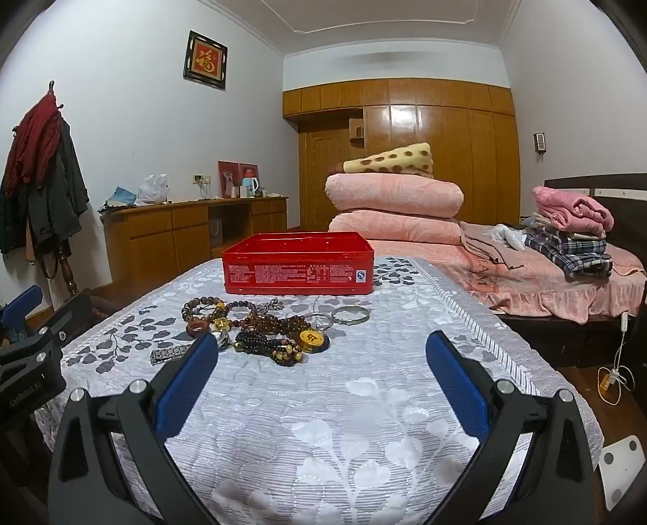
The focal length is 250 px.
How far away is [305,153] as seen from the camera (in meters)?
4.12

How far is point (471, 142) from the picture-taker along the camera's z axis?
2766mm

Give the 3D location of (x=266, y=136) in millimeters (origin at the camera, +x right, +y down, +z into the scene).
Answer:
(-817, -1814, 3256)

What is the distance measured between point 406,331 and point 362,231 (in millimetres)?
895

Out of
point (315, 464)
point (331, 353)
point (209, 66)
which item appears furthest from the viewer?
point (209, 66)

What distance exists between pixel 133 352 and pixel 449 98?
3.98 m

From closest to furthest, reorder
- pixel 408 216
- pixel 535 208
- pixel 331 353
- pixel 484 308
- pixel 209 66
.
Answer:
1. pixel 331 353
2. pixel 484 308
3. pixel 408 216
4. pixel 209 66
5. pixel 535 208

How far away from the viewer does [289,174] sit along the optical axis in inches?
156.01

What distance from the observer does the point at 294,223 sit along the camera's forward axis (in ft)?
13.93

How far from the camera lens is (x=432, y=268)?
1.720 feet

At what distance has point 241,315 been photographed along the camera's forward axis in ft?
1.06

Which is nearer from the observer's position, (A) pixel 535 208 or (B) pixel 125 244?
(B) pixel 125 244

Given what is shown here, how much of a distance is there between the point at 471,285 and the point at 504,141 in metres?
3.17

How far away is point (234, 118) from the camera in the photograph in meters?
2.60

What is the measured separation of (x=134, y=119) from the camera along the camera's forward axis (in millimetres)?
1411

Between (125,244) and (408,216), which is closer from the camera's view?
(408,216)

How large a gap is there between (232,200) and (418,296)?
2.12 meters

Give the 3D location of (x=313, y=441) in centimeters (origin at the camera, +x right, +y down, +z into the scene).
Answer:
(-0.6, 11.4, 13.2)

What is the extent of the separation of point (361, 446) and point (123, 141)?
2.32 meters

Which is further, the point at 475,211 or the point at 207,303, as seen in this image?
the point at 475,211

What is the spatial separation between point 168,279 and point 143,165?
102.2cm

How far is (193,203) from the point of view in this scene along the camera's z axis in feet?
5.73

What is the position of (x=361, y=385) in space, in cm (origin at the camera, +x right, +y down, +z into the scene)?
(3.2, 10.2, 19.1)
